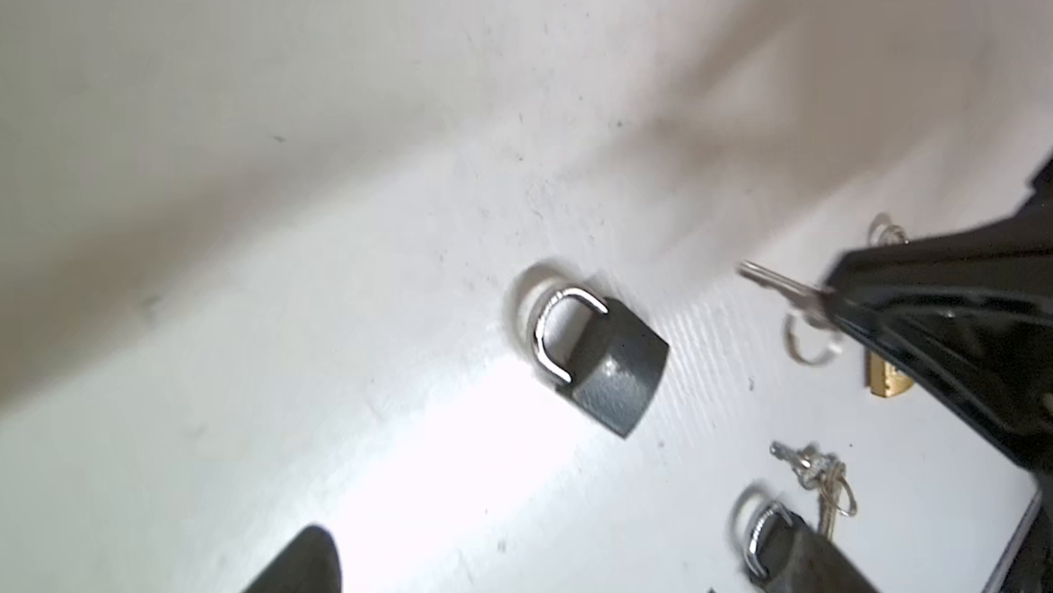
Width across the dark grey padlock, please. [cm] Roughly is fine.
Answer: 3 centimeters
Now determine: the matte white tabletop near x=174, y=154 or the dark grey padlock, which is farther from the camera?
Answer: the dark grey padlock
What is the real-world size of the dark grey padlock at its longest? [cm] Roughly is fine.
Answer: 5 centimeters
